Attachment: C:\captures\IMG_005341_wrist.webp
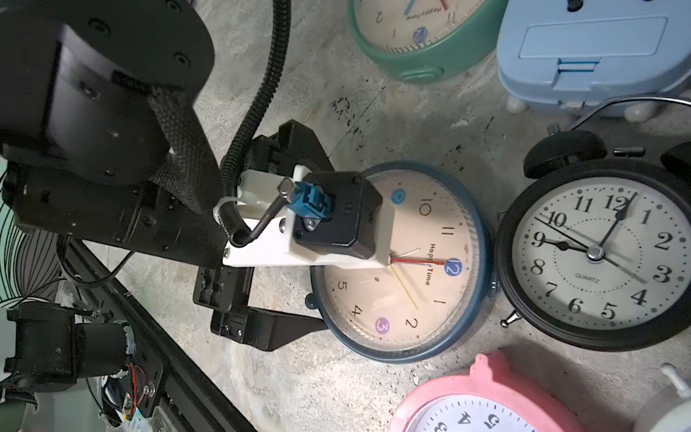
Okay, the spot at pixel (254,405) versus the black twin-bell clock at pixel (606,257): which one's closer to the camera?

the black twin-bell clock at pixel (606,257)

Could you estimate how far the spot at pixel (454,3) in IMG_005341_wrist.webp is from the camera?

0.270 m

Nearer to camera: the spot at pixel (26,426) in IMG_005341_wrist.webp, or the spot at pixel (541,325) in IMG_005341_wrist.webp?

the spot at pixel (541,325) in IMG_005341_wrist.webp

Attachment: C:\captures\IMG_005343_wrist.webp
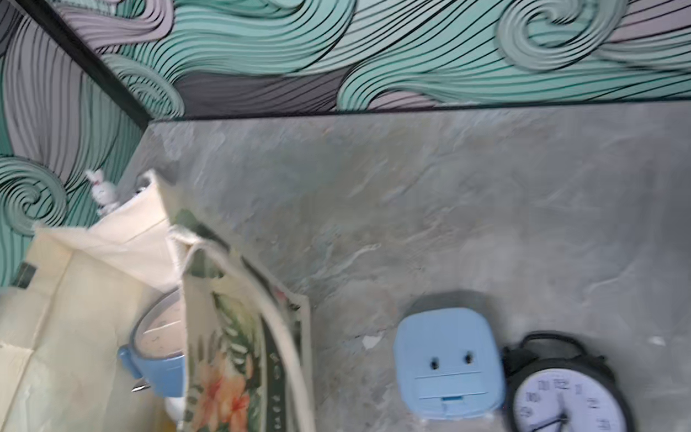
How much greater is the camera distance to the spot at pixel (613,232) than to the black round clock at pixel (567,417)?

0.086 m

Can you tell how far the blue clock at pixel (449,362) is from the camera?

0.348 m

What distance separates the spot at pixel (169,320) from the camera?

0.302 m

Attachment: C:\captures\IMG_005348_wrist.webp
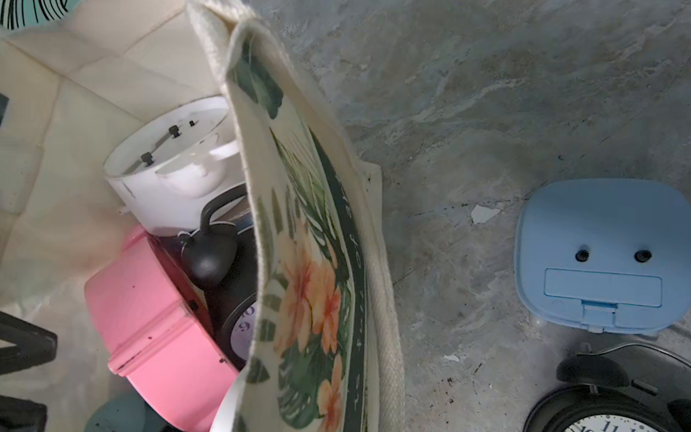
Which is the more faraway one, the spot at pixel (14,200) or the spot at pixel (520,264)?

the spot at pixel (520,264)

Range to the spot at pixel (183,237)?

0.206 m

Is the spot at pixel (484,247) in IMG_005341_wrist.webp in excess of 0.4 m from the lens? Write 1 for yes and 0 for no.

0

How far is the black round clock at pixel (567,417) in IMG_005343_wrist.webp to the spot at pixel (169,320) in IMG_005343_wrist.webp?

0.346 m

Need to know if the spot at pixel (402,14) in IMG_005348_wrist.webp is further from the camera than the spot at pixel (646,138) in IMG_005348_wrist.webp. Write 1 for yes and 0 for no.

1

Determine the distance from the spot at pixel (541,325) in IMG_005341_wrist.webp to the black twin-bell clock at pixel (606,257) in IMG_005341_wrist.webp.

0.040 m

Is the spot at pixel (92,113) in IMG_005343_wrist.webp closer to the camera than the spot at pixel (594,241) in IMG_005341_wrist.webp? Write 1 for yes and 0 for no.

0

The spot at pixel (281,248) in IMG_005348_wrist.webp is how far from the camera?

0.102 m

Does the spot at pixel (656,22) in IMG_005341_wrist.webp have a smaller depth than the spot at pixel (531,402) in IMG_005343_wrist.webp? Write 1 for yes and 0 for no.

1

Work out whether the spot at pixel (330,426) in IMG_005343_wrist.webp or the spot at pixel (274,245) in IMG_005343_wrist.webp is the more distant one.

the spot at pixel (274,245) in IMG_005343_wrist.webp

